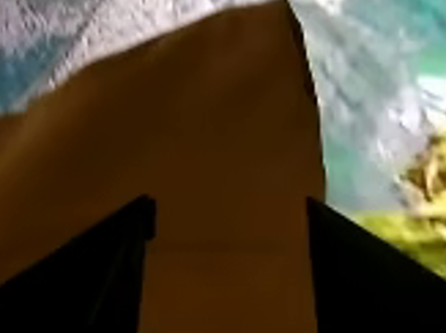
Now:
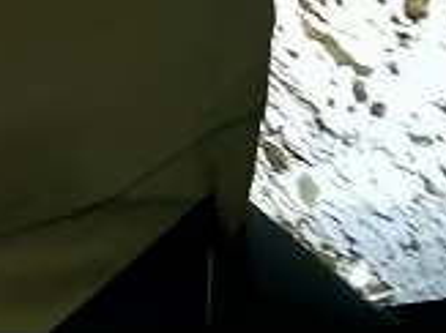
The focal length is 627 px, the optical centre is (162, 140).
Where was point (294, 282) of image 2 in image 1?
on the gripper
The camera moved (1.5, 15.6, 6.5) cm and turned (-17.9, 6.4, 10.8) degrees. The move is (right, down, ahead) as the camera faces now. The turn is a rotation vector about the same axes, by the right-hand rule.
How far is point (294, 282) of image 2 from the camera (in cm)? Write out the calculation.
Match in image 1: it moves with the camera, so can't triangulate
Estimated depth ≈ 11.6 cm
